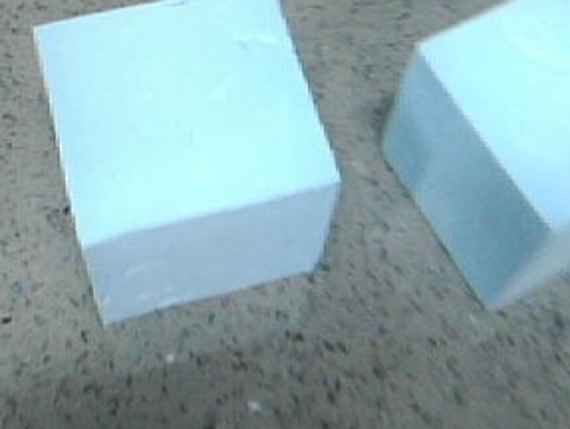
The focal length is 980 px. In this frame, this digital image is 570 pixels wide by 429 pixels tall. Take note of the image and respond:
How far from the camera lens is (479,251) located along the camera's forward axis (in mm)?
263

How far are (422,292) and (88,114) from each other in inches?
4.27

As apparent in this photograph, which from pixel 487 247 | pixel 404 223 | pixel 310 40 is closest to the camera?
pixel 487 247

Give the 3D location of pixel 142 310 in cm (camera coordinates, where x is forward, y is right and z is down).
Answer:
(26.4, -3.8, 2.6)

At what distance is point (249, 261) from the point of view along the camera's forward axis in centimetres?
25.2

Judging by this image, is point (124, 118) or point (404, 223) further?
point (404, 223)

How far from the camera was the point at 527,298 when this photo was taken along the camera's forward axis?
27.9cm

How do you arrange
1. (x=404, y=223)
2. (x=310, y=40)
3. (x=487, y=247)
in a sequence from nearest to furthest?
(x=487, y=247)
(x=404, y=223)
(x=310, y=40)

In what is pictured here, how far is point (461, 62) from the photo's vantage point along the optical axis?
0.24 m

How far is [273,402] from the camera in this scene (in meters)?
0.26

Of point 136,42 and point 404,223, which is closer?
point 136,42

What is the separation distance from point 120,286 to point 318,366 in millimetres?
59

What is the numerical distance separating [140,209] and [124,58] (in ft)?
0.13

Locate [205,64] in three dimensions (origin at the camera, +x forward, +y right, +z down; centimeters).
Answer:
(23.3, -1.9, -3.6)

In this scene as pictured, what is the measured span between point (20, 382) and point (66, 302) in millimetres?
23

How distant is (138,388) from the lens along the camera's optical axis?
0.853 feet

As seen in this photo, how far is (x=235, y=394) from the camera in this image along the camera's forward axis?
262 mm

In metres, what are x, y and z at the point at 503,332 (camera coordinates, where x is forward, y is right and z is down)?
(0.274, 0.061, 0.033)

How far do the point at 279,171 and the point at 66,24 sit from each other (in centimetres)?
6.3

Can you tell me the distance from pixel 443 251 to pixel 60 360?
0.11m

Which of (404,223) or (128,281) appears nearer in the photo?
(128,281)

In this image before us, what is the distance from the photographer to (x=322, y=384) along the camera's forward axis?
26.4cm

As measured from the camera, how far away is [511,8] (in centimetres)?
24.8
